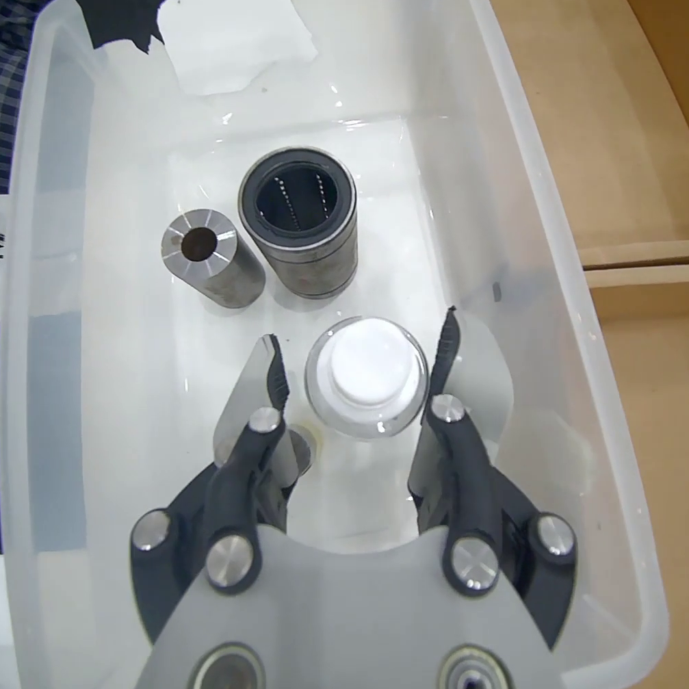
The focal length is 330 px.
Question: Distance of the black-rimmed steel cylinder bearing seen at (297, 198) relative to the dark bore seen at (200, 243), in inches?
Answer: 2.1 in

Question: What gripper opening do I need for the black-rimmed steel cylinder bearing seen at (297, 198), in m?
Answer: 0.048 m

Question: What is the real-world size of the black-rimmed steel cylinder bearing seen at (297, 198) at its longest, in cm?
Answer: 7.3 cm

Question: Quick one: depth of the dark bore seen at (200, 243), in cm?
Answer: 16.3 cm

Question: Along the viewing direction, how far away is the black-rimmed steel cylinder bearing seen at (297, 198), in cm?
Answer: 15.8 cm

